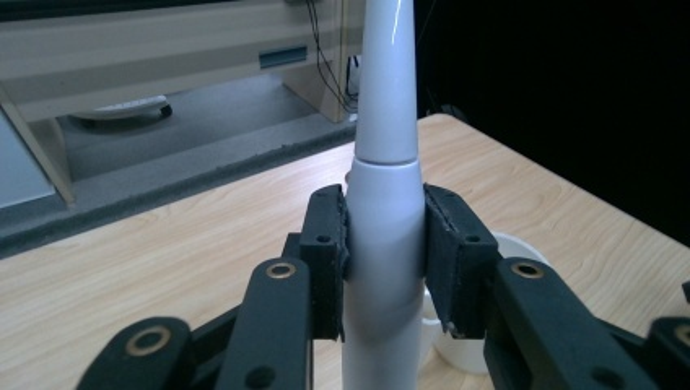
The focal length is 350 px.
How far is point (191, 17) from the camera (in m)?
1.14
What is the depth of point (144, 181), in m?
1.34
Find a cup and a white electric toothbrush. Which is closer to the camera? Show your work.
Cup: at (461, 353), depth ≈ 27.9 cm
White electric toothbrush: at (384, 197), depth ≈ 9.0 cm
Comparison: 9.0 < 27.9
Answer: white electric toothbrush
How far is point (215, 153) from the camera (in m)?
1.50
